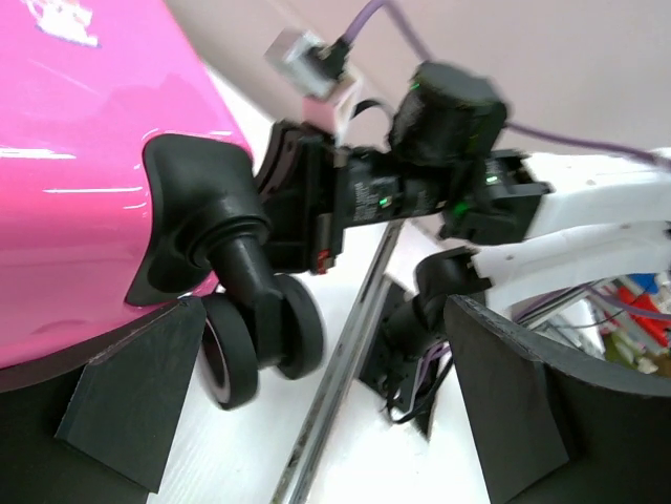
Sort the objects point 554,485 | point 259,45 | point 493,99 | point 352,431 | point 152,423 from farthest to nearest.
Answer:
point 259,45, point 352,431, point 493,99, point 152,423, point 554,485

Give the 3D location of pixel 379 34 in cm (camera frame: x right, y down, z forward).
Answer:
(6.2, -34.1, 62.1)

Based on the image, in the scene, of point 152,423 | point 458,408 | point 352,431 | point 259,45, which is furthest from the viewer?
point 259,45

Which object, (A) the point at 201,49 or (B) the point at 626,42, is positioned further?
(A) the point at 201,49

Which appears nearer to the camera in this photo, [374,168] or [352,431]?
[374,168]

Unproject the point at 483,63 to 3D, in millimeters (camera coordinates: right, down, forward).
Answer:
(219, -292, 612)

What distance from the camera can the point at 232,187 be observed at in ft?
0.613

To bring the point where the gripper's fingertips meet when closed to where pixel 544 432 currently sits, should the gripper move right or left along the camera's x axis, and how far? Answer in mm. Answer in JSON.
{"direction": "right", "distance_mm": 46}

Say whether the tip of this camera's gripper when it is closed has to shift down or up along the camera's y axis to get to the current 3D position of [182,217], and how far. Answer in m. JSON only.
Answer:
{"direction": "up", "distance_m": 0.033}

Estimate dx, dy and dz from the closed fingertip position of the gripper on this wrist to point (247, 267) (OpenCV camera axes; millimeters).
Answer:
(-35, -12, 34)

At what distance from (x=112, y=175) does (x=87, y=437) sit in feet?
0.339

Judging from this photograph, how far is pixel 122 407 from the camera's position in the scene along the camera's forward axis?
0.096 meters

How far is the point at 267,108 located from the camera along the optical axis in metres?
0.732

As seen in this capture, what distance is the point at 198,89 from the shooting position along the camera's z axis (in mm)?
212

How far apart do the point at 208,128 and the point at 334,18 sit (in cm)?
53.1

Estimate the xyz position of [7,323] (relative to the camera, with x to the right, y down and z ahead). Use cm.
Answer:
(-12.7, 2.5, 15.5)

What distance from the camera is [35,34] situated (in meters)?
0.169

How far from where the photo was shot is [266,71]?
69.9 centimetres

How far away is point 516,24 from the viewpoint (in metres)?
0.575

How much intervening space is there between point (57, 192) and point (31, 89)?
46 mm

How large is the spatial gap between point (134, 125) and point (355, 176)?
0.502ft

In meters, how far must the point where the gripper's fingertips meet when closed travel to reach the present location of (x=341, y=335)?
0.345

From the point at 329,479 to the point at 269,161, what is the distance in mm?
279

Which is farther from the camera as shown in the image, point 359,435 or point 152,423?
point 359,435

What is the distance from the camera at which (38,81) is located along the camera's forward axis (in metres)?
0.157

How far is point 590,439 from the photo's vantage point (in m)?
0.065

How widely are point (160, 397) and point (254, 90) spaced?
69.8cm
